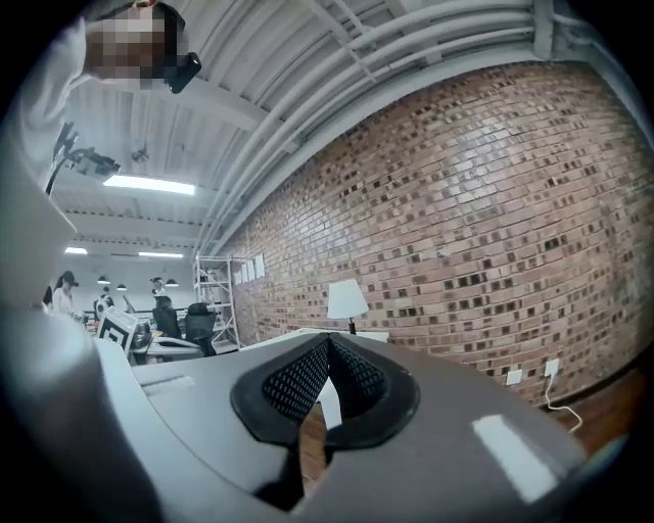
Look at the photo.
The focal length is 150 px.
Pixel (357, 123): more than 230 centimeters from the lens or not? No.
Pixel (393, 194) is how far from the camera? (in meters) Approximately 0.906 meters.
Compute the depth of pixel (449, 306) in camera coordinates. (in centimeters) Approximately 69.1 centimeters.
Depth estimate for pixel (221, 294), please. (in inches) Approximately 119.5 inches.
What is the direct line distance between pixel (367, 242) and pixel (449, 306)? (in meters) Approximately 0.630 meters.
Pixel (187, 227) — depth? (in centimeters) Approximately 306.1 centimeters.
